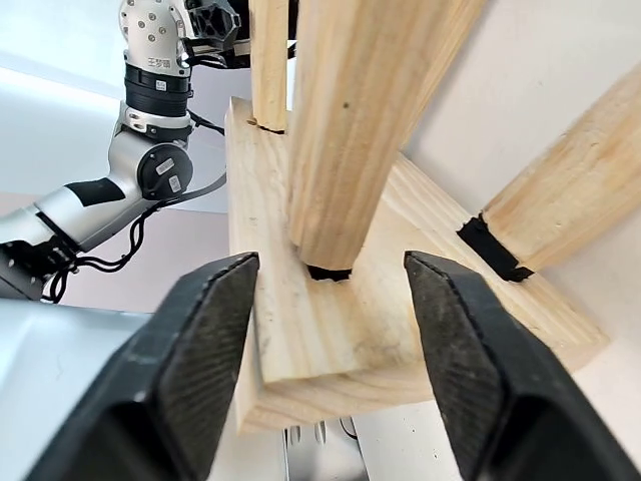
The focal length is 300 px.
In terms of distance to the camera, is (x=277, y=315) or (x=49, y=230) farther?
(x=49, y=230)

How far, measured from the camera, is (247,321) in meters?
0.089

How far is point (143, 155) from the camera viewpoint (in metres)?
0.328

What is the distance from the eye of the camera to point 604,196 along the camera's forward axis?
114mm

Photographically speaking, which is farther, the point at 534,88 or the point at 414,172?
the point at 414,172

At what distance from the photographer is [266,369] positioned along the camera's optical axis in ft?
0.282

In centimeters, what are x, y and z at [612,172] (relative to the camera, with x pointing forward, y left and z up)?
(11.1, -10.4, 2.7)

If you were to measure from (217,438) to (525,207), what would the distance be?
0.145m

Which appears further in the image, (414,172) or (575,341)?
(414,172)

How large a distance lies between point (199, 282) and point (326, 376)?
0.146 ft

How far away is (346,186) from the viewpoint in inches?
3.46

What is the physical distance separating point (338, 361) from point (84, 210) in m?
0.349

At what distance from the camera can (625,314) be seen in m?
0.121

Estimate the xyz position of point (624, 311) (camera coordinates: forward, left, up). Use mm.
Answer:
(121, -119, -26)

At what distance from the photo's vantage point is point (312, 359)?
0.295 ft

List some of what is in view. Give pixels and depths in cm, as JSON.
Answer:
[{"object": "seat board", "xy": [332, 340], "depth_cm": 9.5}]

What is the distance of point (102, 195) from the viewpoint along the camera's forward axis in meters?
0.326

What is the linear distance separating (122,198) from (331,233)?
332mm
